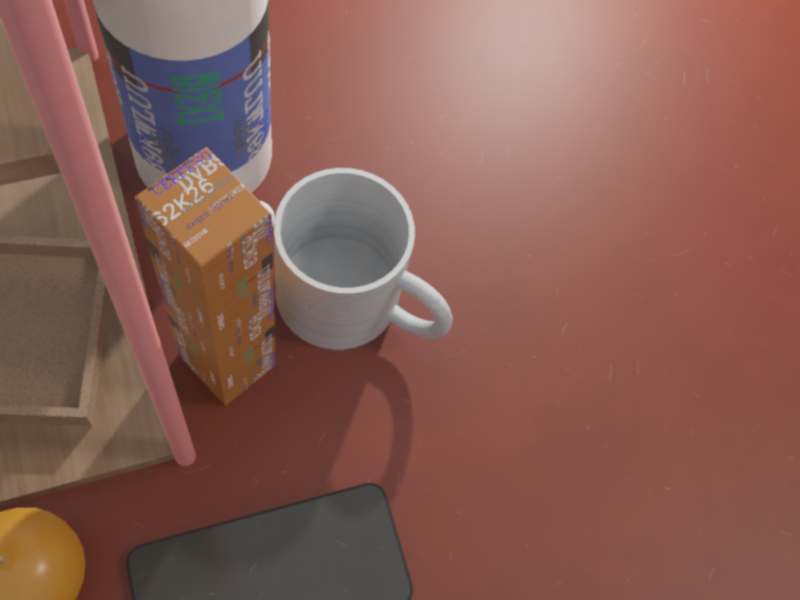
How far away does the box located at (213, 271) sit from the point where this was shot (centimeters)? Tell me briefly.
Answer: Roughly 41.9 cm from the viewpoint.
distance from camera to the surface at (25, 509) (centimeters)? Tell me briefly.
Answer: About 50.5 cm from the camera.
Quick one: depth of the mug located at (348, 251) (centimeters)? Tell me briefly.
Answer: Approximately 62.5 cm.
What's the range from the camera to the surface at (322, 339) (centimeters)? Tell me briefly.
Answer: 58.9 cm.
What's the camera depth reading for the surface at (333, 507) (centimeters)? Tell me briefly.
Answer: Somewhere near 55.6 cm.
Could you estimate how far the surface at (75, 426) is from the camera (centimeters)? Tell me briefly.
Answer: The surface at (75, 426) sits about 55.6 cm away.
